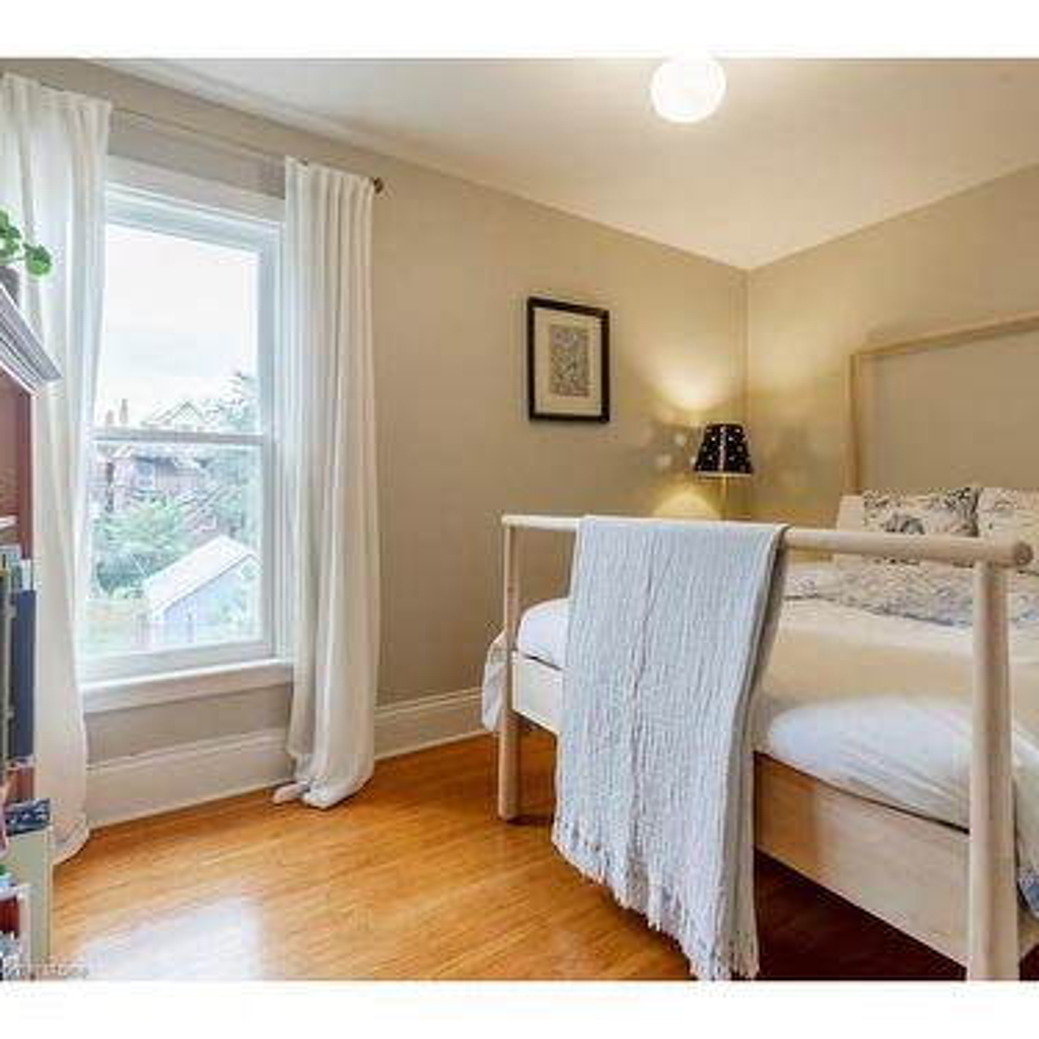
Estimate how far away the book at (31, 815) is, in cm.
117.1
